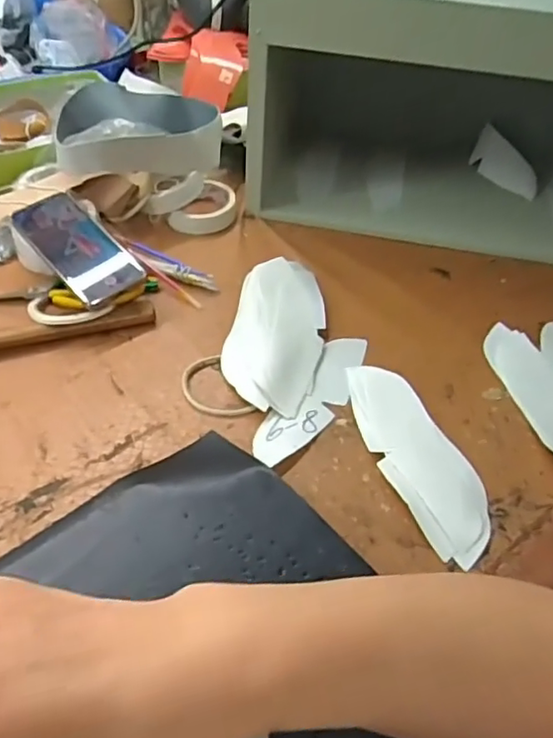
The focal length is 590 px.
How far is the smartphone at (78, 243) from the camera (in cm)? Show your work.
Edge pixels: (34, 203), (121, 293)
Physical size across the view ≈ 13.8 cm
Apparent size = √((121 − 34)² + (293 − 203)²) = 125 px
Depth = focal length × physical size / apparent size = 590 × 13.8 / 125 = 65.1 cm
